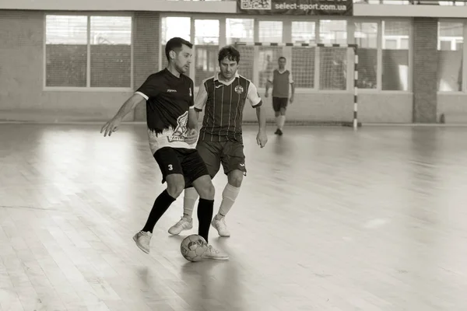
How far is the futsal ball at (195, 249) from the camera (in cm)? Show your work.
Edge pixels: (193, 234), (193, 262)
Actual size ~ 22.0 cm
Apparent size = 262 - 234 = 28 px
Focal length ~ 970 px
Distance from the camera = focal length * actual size / apparent size = 970 * 22.0 / 28 = 762.1 cm
